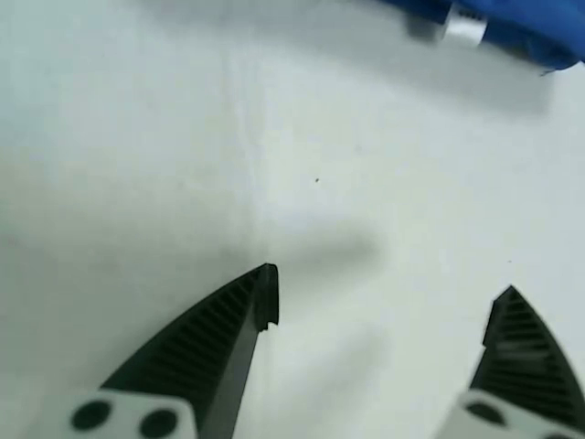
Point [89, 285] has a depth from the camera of 0.116 meters.
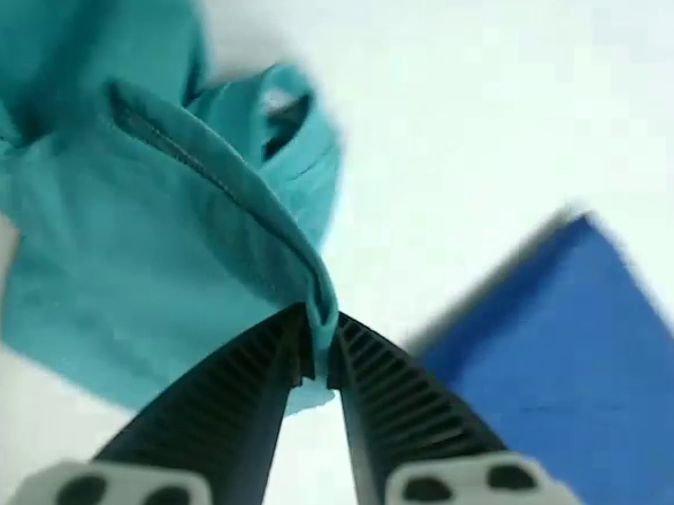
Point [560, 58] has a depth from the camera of 0.239 meters.
